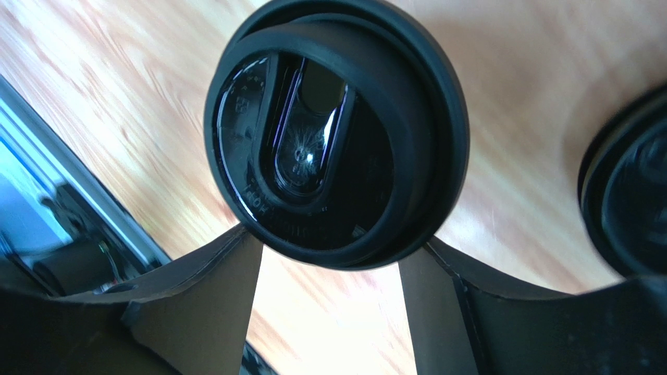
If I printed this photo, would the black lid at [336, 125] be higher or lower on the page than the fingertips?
higher

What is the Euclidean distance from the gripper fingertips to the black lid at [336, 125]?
68mm

